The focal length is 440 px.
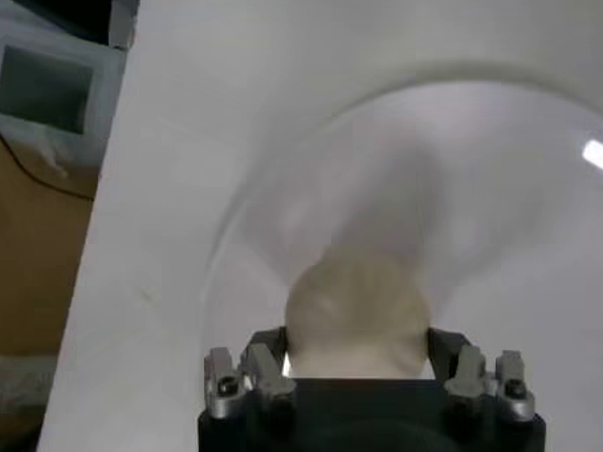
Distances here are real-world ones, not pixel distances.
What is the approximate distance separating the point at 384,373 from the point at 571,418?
14.5 cm

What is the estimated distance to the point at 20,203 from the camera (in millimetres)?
1062

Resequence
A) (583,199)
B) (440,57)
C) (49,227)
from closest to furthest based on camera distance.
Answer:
(583,199) → (440,57) → (49,227)

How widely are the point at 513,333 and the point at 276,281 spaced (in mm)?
152

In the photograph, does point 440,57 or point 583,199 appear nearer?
point 583,199

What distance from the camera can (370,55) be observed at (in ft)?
0.899

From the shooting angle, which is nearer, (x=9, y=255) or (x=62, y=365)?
(x=62, y=365)

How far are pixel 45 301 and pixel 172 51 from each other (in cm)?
97.0

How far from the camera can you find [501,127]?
24.8 centimetres

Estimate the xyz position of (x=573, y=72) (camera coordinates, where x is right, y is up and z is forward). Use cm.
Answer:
(17.2, 9.7, 26.2)

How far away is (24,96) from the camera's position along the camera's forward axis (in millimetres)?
827

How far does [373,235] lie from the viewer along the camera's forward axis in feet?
0.871

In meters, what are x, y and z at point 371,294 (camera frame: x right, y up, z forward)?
(0.036, -0.035, 0.218)

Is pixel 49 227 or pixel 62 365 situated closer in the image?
pixel 62 365

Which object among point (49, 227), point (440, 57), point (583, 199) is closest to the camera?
point (583, 199)

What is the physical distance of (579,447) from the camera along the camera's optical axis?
0.839ft

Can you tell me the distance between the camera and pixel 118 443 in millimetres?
283

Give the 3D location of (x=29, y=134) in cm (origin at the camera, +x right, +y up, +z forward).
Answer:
(-50.0, 16.8, 84.4)

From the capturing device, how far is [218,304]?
263 millimetres

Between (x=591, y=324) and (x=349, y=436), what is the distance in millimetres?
207

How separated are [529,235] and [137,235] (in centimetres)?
24.7

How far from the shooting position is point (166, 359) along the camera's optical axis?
28.2cm

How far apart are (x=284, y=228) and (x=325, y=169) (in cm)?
4.3
